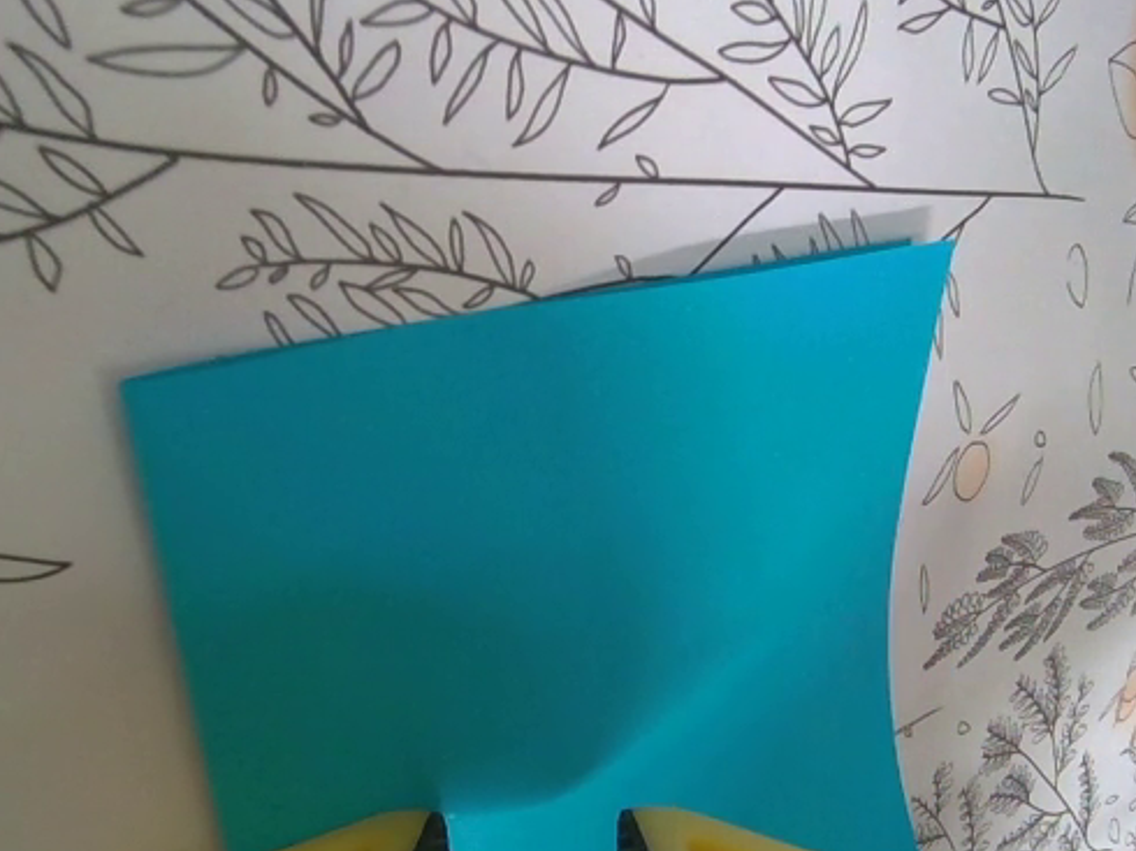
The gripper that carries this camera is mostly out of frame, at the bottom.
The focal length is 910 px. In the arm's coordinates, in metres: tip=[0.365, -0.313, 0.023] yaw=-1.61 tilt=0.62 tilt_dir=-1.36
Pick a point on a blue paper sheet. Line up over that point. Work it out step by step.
Blue paper sheet: pixel (534, 571)
Where the gripper would land: (501, 820)
Offset right in the image ≈ 0.004 m
Offset up in the image ≈ 0.029 m
Image right, in the arm's axes = (cos(yaw), sin(yaw)) = (cos(-1.61), sin(-1.61)) = (-0.039, -0.999)
Image up, in the arm's axes = (-sin(yaw), cos(yaw)) = (0.999, -0.039)
Move = offset right × image right + offset up × image up = 0.004 × (-0.039, -0.999) + 0.029 × (0.999, -0.039) = (0.029, -0.005) m
New position = tip + move = (0.365, -0.313) + (0.029, -0.005) = (0.394, -0.318) m
Length of the move = √(0.029² + (-0.005)²) = 0.029 m
Lined up to begin with (within 0.02 m)? 0.029 ≥ 0.02, so no
